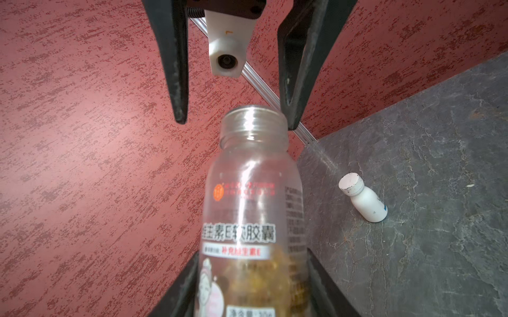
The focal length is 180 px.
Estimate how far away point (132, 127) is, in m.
0.475
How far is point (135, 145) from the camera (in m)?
0.468
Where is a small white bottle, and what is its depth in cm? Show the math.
Position in the image: (363, 202)
Opposite edges: (353, 205), (372, 190)
Apparent span = sqrt((372 - 353)^2 + (205 - 190)^2) = 24 px
Physical span ≈ 3.4 cm
Depth = focal length * physical span / apparent span = 180 * 3.4 / 24 = 25.5 cm
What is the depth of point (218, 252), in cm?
6.7
